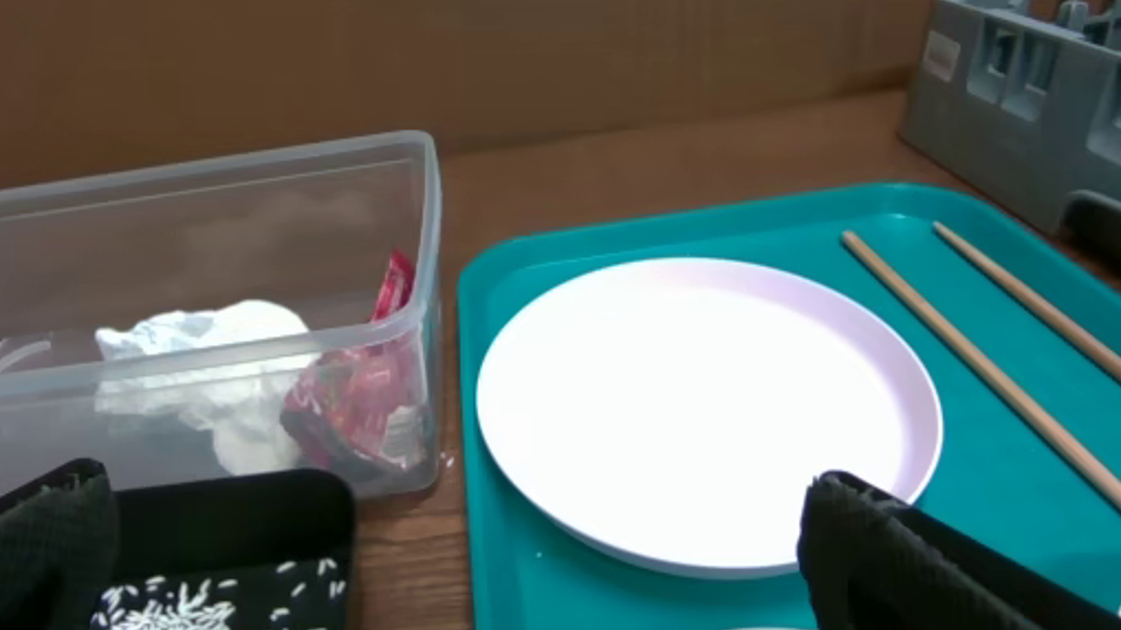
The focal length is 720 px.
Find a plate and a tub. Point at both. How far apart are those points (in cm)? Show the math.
Plate: pixel (703, 402), depth ≈ 31.9 cm
Tub: pixel (89, 267), depth ≈ 43.3 cm
Difference across the image ≈ 34.0 cm
Depth difference = 43.3 - 31.9 = 11.4 cm
Straight-line distance = √(difference across the image² + depth difference²) = √(34.0² + 11.4²) = 35.9 cm
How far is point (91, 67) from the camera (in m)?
0.601
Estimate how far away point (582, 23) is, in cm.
56.4
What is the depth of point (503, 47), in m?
0.575
